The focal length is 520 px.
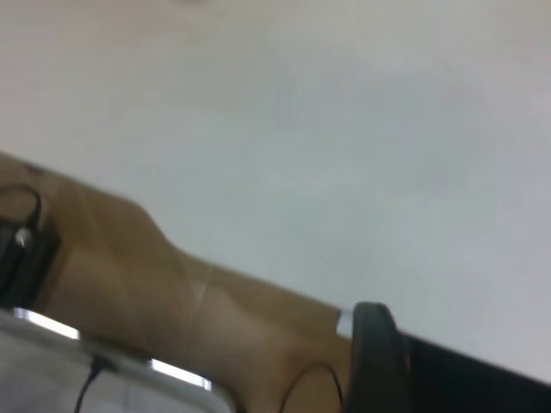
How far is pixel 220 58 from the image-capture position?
424 millimetres

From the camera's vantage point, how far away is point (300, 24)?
0.431 m

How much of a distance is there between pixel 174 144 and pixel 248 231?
0.089 meters

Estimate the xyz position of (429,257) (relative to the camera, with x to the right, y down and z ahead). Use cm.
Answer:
(11.9, 3.5, 39.7)

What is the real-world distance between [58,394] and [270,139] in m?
0.438

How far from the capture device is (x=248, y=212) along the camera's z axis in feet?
1.313

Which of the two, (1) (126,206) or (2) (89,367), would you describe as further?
(2) (89,367)

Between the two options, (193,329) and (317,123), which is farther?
(193,329)

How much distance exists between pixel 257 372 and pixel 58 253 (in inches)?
18.74

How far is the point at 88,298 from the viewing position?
106.8 cm

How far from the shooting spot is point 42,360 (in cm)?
64.4

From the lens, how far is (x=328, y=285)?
39.0cm

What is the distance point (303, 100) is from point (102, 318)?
0.797 m

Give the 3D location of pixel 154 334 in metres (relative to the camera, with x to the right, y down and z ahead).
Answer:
(-0.232, 0.247, 1.051)

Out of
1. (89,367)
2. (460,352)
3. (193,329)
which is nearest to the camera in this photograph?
(460,352)

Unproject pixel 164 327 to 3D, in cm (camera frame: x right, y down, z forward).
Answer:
(-21.2, 23.4, 105.4)

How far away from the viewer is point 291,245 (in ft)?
1.298

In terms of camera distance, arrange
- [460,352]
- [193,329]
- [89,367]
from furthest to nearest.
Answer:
[193,329]
[89,367]
[460,352]

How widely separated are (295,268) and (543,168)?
20.9cm

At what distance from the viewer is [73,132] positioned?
1.341 ft

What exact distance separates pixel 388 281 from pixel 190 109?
20.3cm

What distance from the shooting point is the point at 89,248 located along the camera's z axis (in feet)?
3.557

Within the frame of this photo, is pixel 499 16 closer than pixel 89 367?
Yes
